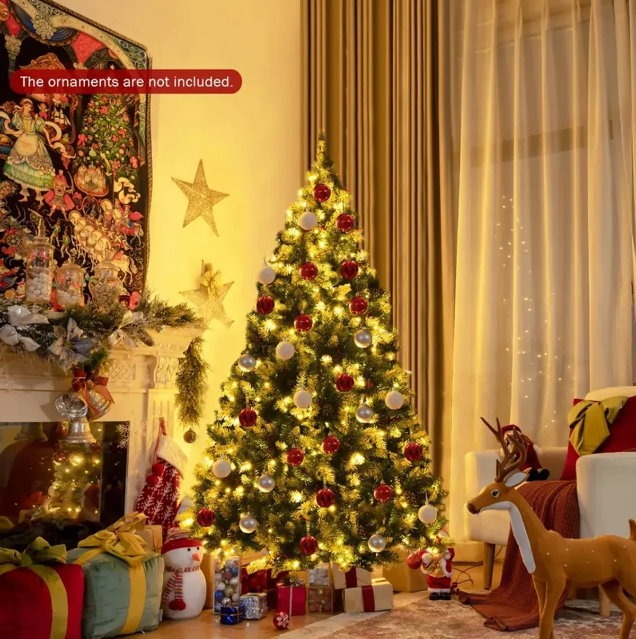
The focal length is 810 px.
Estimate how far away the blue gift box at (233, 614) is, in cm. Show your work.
Edge pixels: (219, 613), (244, 613)
Real span ≈ 9.7 cm
Apparent span = 244 − 219 = 25 px
Distance from the camera = focal length × real span ÷ apparent span = 810 × 9.7 ÷ 25 = 314.3 cm
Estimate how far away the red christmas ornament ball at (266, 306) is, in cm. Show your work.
Edge pixels: (265, 295), (265, 314)
Real span ≈ 8.1 cm
Apparent span = 314 − 295 = 19 px
Distance from the camera = focal length × real span ÷ apparent span = 810 × 8.1 ÷ 19 = 345.3 cm
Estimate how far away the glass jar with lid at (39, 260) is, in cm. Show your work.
Edge pixels: (41, 217), (36, 303)
Real span ≈ 37.4 cm
Apparent span = √((41 − 36)² + (303 − 217)²) = 86 px
Distance from the camera = focal length × real span ÷ apparent span = 810 × 37.4 ÷ 86 = 352.3 cm
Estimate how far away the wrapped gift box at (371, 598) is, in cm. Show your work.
Edge pixels: (343, 598), (393, 594)
Real span ≈ 20.3 cm
Apparent span = √((393 − 343)² + (598 − 594)²) = 50 px
Distance from the camera = focal length × real span ÷ apparent span = 810 × 20.3 ÷ 50 = 328.9 cm
